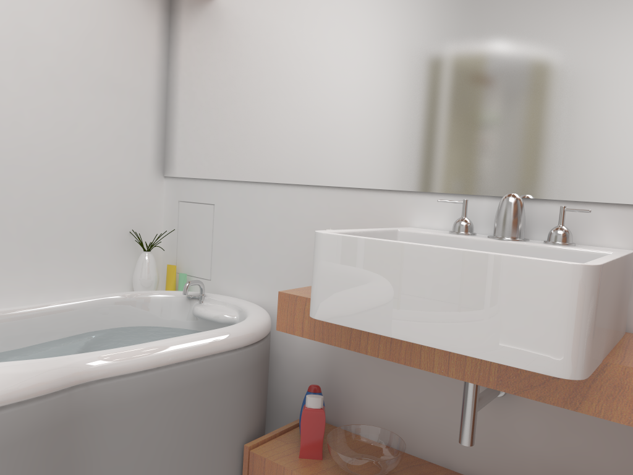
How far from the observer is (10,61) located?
77.5 inches

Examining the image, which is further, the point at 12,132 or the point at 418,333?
the point at 12,132

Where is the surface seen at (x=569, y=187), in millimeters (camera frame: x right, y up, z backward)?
(695, 138, -1505)

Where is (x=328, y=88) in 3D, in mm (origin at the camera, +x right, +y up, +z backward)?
(43, 538, -1977)

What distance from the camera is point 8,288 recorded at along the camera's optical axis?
2045 millimetres

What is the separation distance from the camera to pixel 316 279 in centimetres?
136

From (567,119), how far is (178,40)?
67.4 inches

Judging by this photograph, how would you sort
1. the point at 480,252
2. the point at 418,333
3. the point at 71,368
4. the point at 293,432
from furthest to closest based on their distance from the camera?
the point at 293,432 → the point at 71,368 → the point at 418,333 → the point at 480,252

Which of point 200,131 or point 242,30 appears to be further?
point 200,131

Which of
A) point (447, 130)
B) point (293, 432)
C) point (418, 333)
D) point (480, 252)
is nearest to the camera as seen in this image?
point (480, 252)

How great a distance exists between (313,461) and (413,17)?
4.78 feet

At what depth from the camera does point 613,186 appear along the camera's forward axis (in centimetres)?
144

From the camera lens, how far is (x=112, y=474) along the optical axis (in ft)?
4.74

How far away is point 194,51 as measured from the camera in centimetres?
240

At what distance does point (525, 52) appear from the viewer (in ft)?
5.13

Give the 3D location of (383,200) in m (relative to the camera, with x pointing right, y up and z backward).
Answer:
(0.23, 0.13, -1.87)

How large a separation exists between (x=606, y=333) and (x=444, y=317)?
0.34 m

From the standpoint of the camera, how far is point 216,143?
233 cm

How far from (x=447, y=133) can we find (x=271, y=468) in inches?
46.8

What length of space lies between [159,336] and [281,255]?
558 mm

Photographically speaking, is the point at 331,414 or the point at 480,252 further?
the point at 331,414

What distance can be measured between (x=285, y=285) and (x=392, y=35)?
986 mm

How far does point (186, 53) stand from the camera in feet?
7.97
